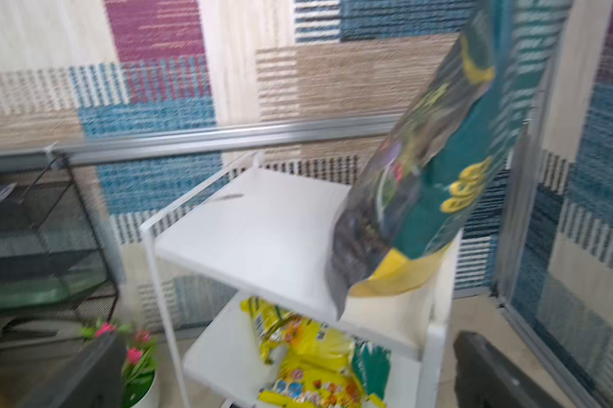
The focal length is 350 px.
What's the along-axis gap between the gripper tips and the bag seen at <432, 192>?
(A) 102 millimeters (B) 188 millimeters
(A)
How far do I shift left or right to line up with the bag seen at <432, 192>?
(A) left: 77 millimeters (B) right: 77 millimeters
(B)
